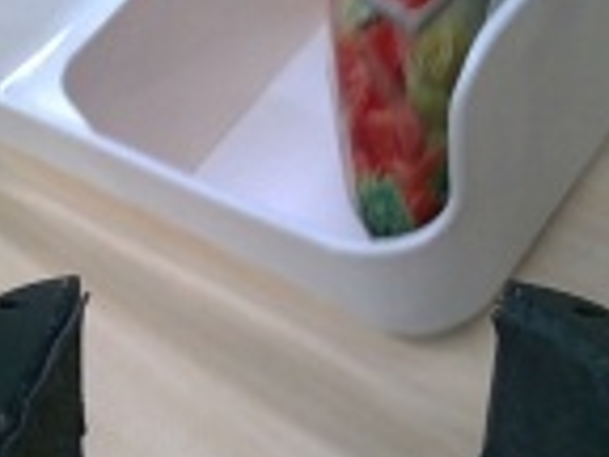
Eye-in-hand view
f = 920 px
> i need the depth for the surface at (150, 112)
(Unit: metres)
0.271 metres from the camera.
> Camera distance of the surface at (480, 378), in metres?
Estimated at 0.226 metres.
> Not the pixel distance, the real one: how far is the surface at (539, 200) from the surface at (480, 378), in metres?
Straight line: 0.045 metres.
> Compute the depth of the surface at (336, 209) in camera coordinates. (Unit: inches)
10.6 inches.
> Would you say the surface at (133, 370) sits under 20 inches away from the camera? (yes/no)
Yes
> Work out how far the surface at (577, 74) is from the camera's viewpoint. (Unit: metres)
Somewhere near 0.209 metres.
